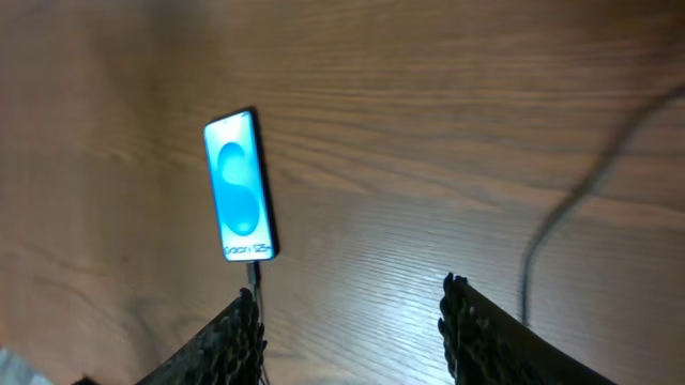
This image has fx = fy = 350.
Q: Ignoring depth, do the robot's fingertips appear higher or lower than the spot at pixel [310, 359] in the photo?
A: In the photo, the robot's fingertips appear higher than the spot at pixel [310, 359].
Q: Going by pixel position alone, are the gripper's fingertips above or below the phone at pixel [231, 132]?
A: In the photo, the gripper's fingertips are below the phone at pixel [231, 132].
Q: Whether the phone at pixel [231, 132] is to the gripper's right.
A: Nope.
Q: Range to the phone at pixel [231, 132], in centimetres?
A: It's about 36.7 centimetres away.
